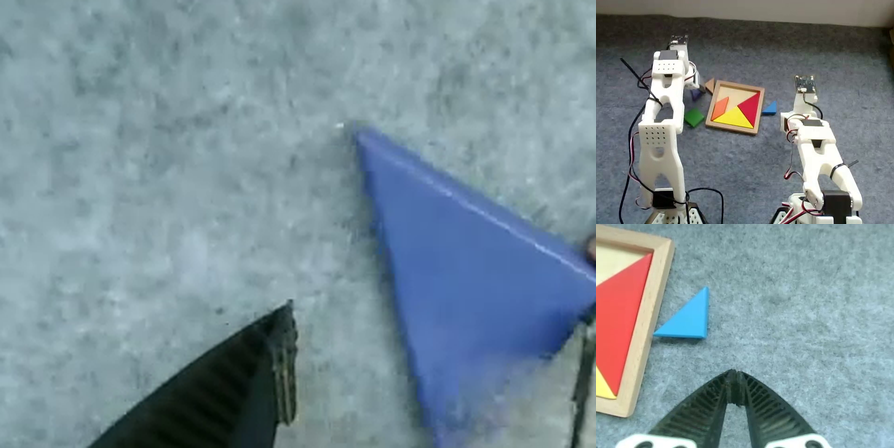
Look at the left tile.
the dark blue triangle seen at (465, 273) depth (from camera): 118 mm
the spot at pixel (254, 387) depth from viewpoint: 108 mm
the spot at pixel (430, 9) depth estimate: 110 mm
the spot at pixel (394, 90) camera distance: 114 mm
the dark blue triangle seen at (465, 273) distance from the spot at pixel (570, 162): 25 mm
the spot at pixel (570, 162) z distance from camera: 116 mm
